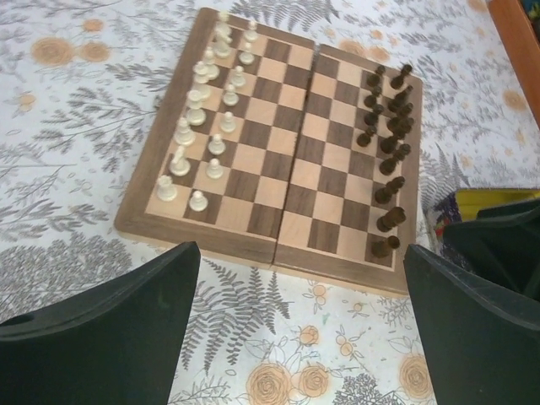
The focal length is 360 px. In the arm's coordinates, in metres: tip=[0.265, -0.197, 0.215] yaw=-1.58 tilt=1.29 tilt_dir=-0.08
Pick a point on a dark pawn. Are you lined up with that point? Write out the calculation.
Dark pawn: pixel (382, 246)
Going straight down, the gripper lands at: (251, 313)
Gap right in the picture: about 0.118 m
Gap up in the picture: about 0.061 m
Picture right, in the arm's axes = (cos(yaw), sin(yaw)) = (cos(-1.58), sin(-1.58)) = (-0.009, -1.000)
Picture up, in the arm's axes = (-sin(yaw), cos(yaw)) = (1.000, -0.009)
Move = gap right * picture right + gap up * picture up = 0.118 * (-0.009, -1.000) + 0.061 * (1.000, -0.009) = (0.060, -0.119) m
New position = tip + move = (0.265, -0.197) + (0.060, -0.119) = (0.325, -0.316) m
Length of the move = sqrt(0.060^2 + (-0.119)^2) = 0.133 m
Lined up (within 0.02 m)? 0.133 >= 0.02, so no
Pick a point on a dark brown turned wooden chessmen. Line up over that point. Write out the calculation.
Dark brown turned wooden chessmen: pixel (382, 194)
Going straight down, the gripper lands at: (251, 313)
Gap right in the picture: about 0.126 m
Gap up in the picture: about 0.120 m
Picture right, in the arm's axes = (cos(yaw), sin(yaw)) = (cos(-1.58), sin(-1.58)) = (-0.009, -1.000)
Picture up, in the arm's axes = (-sin(yaw), cos(yaw)) = (1.000, -0.009)
Move = gap right * picture right + gap up * picture up = 0.126 * (-0.009, -1.000) + 0.120 * (1.000, -0.009) = (0.119, -0.127) m
New position = tip + move = (0.265, -0.197) + (0.119, -0.127) = (0.384, -0.324) m
Length of the move = sqrt(0.119^2 + (-0.127)^2) = 0.174 m
Lined up before the move (within 0.02 m)? 0.174 >= 0.02, so no
